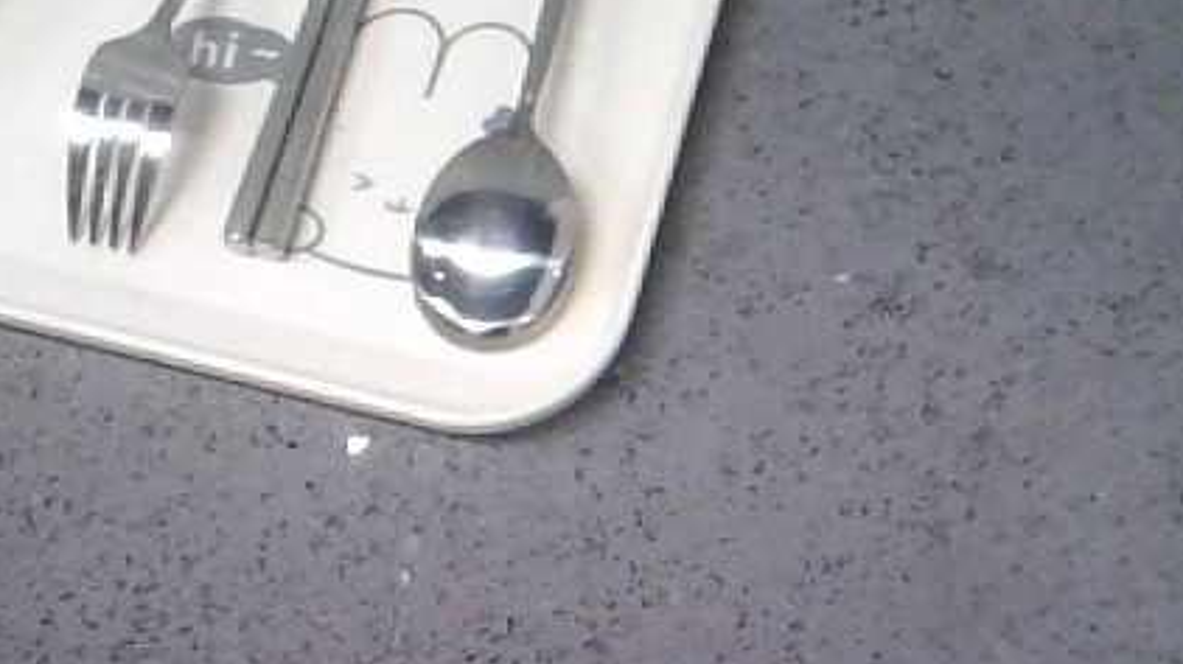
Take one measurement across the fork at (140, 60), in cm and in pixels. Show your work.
True size ≈ 2.1 cm
Opposite edges: (95, 49), (185, 72)
Size in the image = √((185 - 95)² + (72 - 49)²) = 93 px
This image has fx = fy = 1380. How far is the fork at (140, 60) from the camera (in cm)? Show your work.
Distance = focal length · true size / size in the image = 1380 · 2.1 / 93 = 31.2 cm
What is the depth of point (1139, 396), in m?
0.29
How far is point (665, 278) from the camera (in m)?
0.31
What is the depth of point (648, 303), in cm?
30.8
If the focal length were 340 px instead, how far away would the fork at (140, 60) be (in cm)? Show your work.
Distance = focal length · true size / size in the image = 340 · 2.1 / 93 = 7.7 cm
